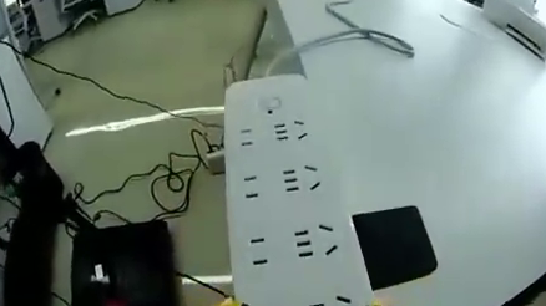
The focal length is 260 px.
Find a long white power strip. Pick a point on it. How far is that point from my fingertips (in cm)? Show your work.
Where the fingertips would meet: pixel (294, 286), depth: about 12.4 cm
Long white power strip: pixel (291, 222), depth: about 15.0 cm
Forward = object depth - fingertip depth = 15.0 - 12.4 = 2.6 cm
Right of the fingertips: about -0.2 cm
Down from the fingertips: about -3.0 cm
Total distance = sqrt(forward^2 + right^2 + down^2) = sqrt(2.6^2 + (-0.2)^2 + (-3.0)^2) = 4.0 cm
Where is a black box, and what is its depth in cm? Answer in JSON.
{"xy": [122, 284], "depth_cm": 69.5}
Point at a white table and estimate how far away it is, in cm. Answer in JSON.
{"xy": [484, 134], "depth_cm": 24.4}
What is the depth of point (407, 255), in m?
0.158
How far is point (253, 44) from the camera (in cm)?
99.1
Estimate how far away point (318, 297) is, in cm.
12.7
